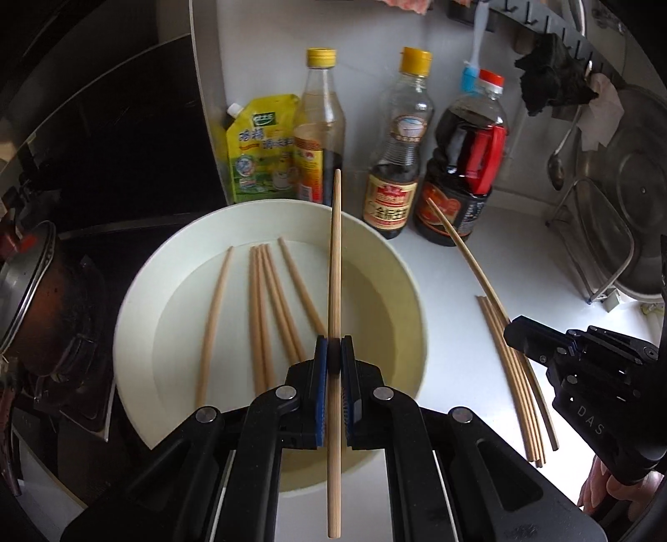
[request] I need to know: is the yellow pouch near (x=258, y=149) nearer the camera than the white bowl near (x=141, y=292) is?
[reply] Nope.
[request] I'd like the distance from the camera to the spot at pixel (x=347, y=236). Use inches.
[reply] 11.1
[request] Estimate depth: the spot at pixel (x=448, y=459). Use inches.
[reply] 2.2
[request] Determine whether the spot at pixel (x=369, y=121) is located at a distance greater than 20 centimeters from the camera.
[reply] Yep.
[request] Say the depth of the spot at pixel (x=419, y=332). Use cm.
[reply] 20.1
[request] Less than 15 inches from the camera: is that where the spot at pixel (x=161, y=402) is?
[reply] Yep.
